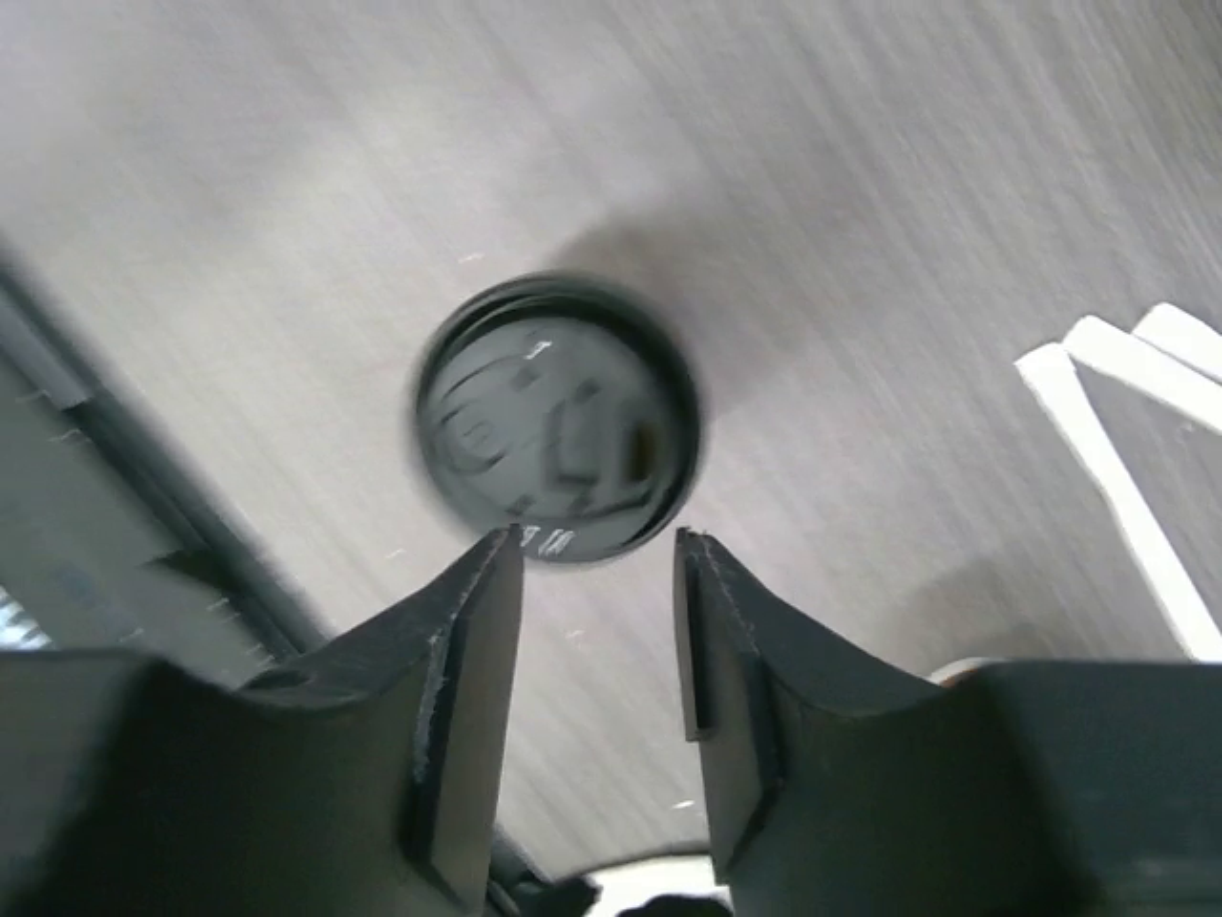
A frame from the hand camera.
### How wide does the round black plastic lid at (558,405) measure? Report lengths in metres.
Looks like 0.083m.

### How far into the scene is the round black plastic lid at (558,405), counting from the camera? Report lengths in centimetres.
Maybe 20.9cm.

